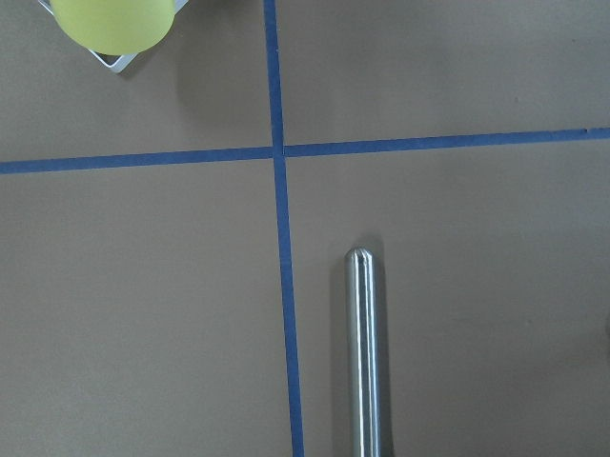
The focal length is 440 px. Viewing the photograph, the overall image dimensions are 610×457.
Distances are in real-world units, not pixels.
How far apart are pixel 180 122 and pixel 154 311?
0.521 ft

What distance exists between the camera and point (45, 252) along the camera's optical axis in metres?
0.364

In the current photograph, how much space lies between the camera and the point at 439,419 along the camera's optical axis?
14.98 inches

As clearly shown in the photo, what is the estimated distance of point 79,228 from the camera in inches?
14.37

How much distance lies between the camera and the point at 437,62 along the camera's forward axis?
14.71 inches

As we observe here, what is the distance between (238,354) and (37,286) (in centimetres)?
17.5

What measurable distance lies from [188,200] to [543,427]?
1.191 ft

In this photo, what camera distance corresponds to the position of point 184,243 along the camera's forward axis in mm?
369

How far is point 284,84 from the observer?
0.369 metres

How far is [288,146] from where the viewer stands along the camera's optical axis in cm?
37.0

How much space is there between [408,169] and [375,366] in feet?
0.543

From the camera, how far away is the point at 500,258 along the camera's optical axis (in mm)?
380

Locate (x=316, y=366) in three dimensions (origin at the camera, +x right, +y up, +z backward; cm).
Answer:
(1.0, -11.4, -37.5)

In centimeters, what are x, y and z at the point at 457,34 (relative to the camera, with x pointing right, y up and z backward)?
(12.8, 16.6, -37.4)

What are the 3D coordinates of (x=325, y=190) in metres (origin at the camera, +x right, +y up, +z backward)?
(0.017, 0.034, -0.373)

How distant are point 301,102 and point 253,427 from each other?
0.277 m

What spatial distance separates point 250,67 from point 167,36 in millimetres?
72

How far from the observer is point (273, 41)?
1.206 feet
